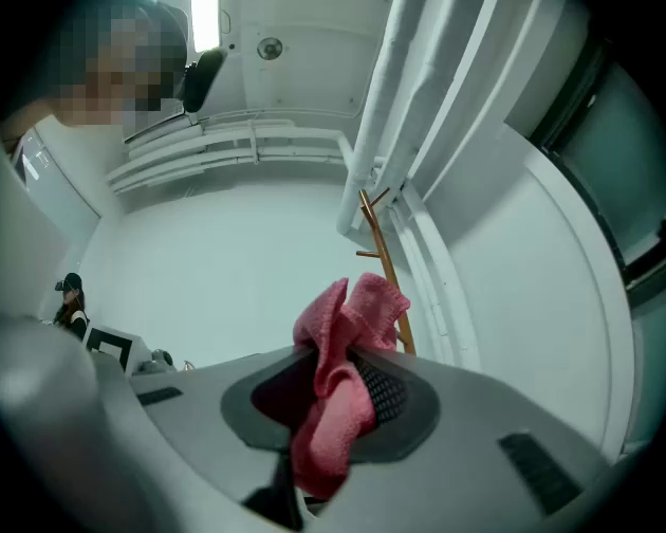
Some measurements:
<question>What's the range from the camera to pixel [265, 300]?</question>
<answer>Looks like 35.7 inches.</answer>
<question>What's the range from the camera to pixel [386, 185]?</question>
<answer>Looks like 33.2 inches.</answer>
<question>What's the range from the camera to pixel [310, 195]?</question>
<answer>Looks like 54.1 inches.</answer>
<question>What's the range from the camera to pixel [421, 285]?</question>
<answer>Looks like 30.9 inches.</answer>
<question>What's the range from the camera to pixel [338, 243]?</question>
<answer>Looks like 46.3 inches.</answer>
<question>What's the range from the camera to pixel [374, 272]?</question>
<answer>Looks like 43.8 inches.</answer>
